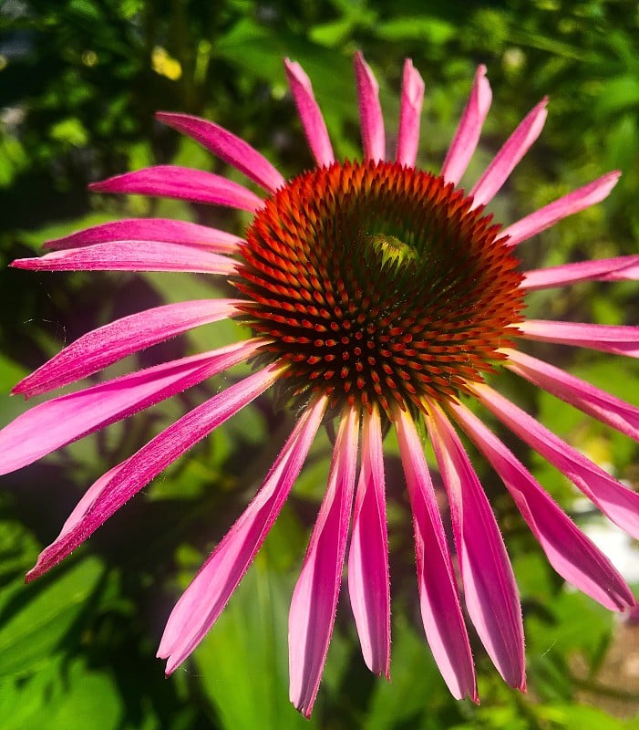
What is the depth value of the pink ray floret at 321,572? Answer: 11.1 centimetres.
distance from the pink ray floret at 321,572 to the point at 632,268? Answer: 7.6 centimetres.
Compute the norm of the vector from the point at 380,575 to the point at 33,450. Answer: 4.8 centimetres.
